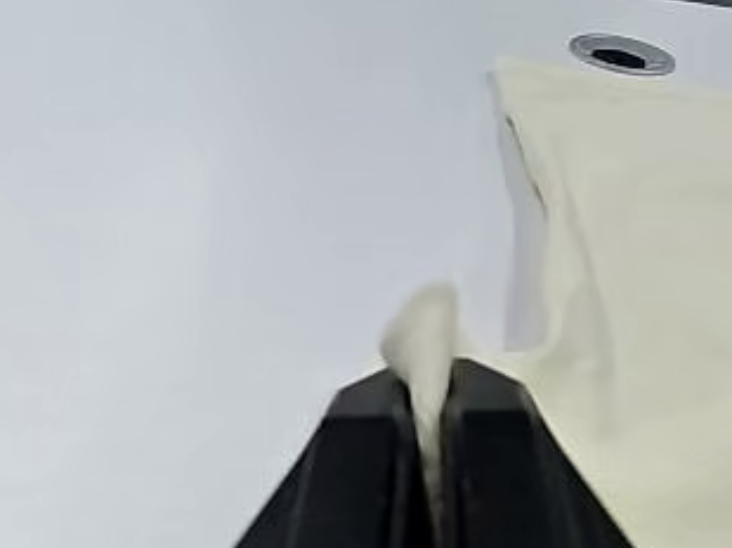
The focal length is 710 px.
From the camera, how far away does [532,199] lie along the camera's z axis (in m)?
0.267

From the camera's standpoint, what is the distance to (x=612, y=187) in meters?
0.270

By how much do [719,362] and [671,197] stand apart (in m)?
0.103

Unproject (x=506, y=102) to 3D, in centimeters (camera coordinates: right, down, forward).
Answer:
(6.5, -7.8, 33.5)

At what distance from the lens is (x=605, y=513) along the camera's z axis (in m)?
0.063

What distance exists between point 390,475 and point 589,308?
0.483ft

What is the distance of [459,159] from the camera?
11.37 inches

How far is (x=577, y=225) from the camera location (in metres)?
0.248

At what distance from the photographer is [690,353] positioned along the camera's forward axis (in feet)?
0.608

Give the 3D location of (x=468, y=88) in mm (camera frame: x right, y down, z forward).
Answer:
(50, -87, 348)

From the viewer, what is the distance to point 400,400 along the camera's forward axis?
0.080 m

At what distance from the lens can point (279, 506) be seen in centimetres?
6.8

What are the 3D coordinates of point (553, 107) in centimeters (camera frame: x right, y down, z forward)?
(8.7, -7.6, 33.1)

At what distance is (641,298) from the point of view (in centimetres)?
20.4

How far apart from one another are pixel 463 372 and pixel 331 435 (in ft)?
0.062
